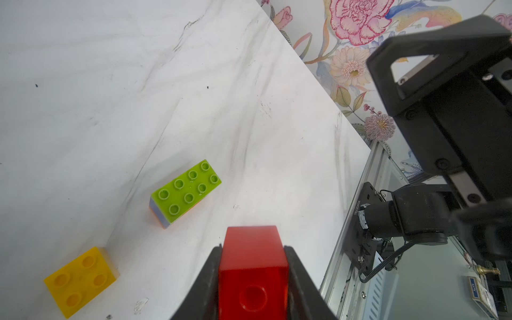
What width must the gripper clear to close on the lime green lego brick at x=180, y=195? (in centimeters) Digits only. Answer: 3.1
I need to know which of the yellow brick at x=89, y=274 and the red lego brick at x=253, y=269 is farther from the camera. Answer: yellow brick
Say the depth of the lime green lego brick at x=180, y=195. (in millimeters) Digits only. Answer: 175
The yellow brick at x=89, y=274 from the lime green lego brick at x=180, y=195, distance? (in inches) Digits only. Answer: 3.3
